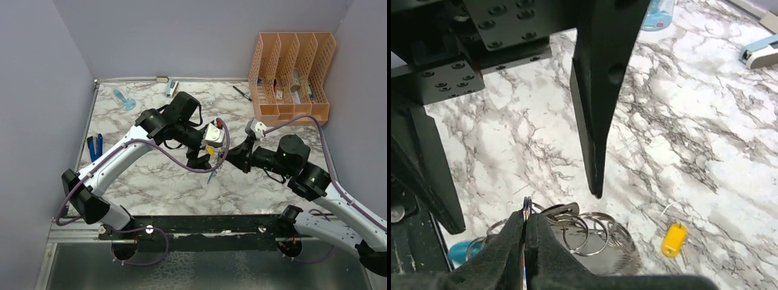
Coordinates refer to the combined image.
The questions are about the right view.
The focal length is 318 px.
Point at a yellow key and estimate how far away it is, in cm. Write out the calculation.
Location: (674, 239)
Endpoints: (666, 256), (682, 223)
Size in pixels = sqrt((682 - 666)**2 + (256 - 223)**2) = 37 px
Actual size ~ 5.0 cm
Distance = focal length * actual size / size in pixels = 318 * 5.0 / 37 = 43.0 cm
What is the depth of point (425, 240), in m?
0.47
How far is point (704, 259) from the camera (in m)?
0.40
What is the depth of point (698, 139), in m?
0.50
